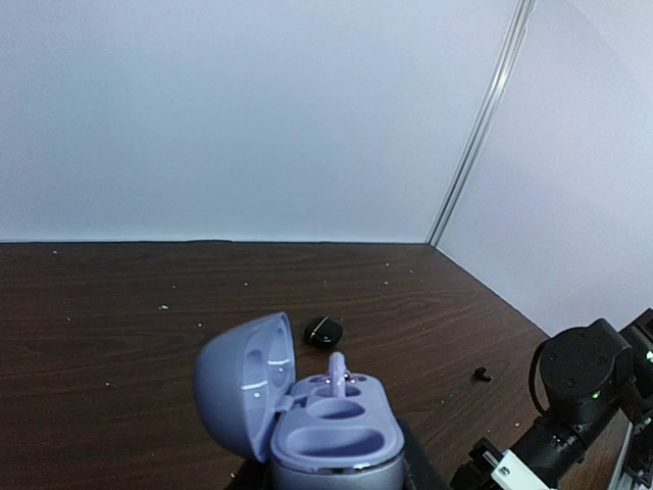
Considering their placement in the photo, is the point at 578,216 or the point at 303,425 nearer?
the point at 303,425

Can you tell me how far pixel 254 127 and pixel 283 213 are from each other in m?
0.19

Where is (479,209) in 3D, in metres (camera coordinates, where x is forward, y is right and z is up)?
(0.905, 0.403, 0.127)

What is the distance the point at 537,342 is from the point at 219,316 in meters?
0.63

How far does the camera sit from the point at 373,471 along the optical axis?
0.178 feet

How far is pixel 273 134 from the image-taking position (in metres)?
0.58

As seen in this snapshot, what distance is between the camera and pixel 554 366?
0.666 feet

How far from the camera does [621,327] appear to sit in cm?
58.5

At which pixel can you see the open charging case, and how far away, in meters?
[332, 439], 0.063 meters

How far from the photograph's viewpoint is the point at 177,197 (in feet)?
1.78

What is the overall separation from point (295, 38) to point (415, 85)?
0.31 metres

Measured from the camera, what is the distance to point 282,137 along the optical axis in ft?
1.96

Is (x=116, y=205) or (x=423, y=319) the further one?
(x=423, y=319)

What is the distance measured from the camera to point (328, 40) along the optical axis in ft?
1.76

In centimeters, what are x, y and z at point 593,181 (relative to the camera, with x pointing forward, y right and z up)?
(64.2, 60.8, 17.4)

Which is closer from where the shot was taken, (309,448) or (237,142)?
(309,448)

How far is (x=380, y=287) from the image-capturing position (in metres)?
0.64

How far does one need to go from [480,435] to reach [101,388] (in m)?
0.43
